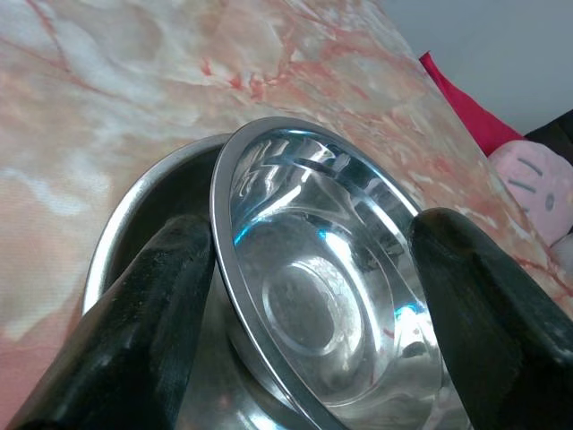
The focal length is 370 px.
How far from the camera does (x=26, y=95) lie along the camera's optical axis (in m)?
0.16

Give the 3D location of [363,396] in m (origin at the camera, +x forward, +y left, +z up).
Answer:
(0.153, -0.032, -0.075)

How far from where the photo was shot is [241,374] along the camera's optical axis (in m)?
0.13

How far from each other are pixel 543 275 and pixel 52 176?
1.451 feet

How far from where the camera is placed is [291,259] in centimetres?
17.3

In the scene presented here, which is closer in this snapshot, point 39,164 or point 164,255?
point 164,255

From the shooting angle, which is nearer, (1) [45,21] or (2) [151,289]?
(2) [151,289]

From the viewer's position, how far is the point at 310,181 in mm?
177

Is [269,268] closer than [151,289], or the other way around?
[151,289]

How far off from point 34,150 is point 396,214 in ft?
0.54

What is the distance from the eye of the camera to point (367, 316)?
181 millimetres

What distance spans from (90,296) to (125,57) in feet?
0.50

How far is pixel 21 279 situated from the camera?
0.388 ft

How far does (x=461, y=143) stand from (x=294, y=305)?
0.42 metres

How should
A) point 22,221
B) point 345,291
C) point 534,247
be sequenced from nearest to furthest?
1. point 22,221
2. point 345,291
3. point 534,247

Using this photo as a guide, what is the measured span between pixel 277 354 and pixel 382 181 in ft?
0.40

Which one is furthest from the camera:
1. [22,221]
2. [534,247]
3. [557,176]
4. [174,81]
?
[557,176]

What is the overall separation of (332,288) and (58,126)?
0.480ft

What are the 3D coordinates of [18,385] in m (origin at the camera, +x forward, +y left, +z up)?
(0.104, 0.077, -0.048)

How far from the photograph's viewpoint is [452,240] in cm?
8.4

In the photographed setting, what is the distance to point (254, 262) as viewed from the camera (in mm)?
157

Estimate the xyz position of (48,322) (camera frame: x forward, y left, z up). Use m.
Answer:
(0.116, 0.077, -0.033)

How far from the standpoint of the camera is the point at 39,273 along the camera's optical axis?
122mm
